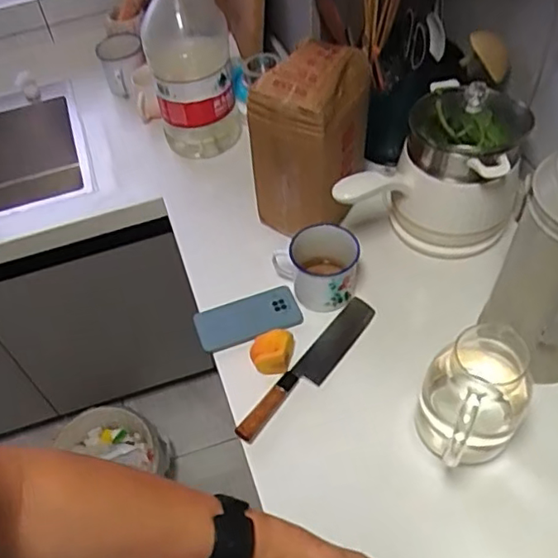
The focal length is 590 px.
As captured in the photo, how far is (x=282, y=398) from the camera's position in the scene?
33.51 inches

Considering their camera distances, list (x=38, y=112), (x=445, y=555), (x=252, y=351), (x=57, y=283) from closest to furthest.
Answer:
(x=445, y=555) < (x=252, y=351) < (x=57, y=283) < (x=38, y=112)

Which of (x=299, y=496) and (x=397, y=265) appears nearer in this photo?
(x=299, y=496)

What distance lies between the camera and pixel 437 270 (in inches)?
40.77

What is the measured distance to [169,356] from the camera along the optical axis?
1.496 metres

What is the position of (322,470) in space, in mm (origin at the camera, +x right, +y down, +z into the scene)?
(61, 269, 807)

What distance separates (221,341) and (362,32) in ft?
1.967

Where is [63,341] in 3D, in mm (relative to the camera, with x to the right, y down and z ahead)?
(-508, 146, 1344)

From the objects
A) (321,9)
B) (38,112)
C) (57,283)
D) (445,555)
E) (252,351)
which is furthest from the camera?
(38,112)

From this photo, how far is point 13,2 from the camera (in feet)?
4.305

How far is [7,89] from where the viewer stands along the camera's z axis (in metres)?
1.340

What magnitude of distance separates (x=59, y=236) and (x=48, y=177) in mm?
434

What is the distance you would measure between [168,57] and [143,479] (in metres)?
0.950

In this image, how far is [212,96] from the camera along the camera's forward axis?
43.93 inches

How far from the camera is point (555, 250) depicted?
0.683 m

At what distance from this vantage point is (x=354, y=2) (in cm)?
103.8

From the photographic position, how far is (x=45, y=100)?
4.494 feet

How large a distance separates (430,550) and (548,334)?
12.39 inches

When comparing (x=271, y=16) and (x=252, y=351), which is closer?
(x=252, y=351)

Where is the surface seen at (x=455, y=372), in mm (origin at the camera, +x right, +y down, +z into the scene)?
(221, 118, 740)

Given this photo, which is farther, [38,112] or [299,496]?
[38,112]

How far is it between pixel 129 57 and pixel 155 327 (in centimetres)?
61.3

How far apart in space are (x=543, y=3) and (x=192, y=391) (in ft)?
4.178
